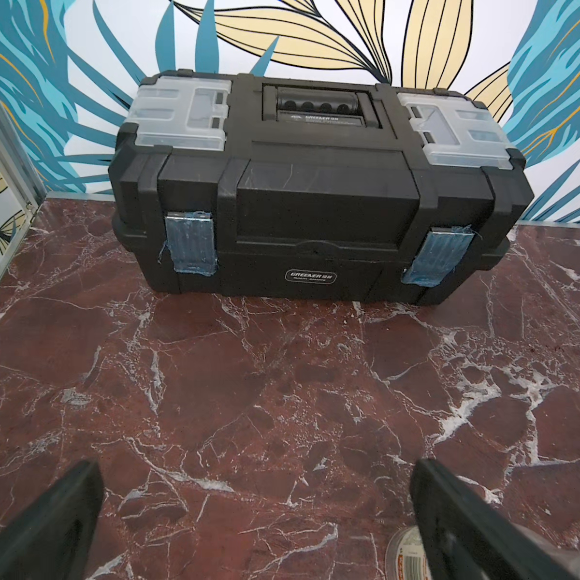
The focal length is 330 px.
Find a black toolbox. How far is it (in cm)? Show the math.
Pixel: (286, 188)
Opposite edges: (110, 178), (531, 199)
Span in pixels = √((531 - 110)² + (199 - 178)²) = 422 px
True span ≈ 38.8 cm
Depth = focal length · true span / span in pixels = 330 · 38.8 / 422 = 30.3 cm
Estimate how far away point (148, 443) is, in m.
0.32
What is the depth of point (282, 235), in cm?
32.7
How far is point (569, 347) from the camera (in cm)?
41.4
